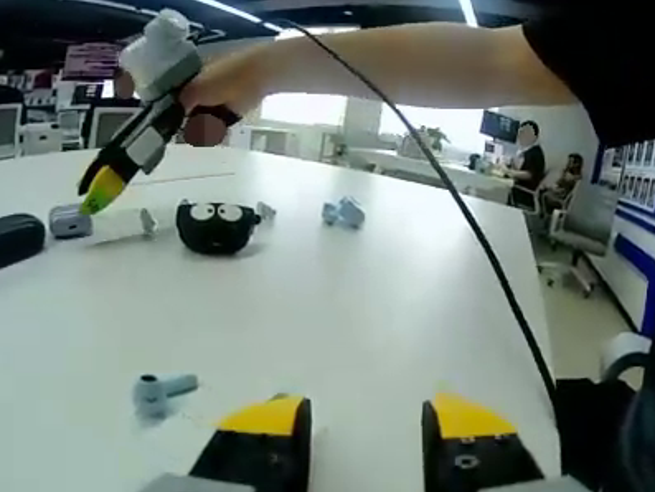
Q: Grasp planning: width of the open black case at [218, 225]?
1: 0.075 m
2: 0.044 m
A: 2
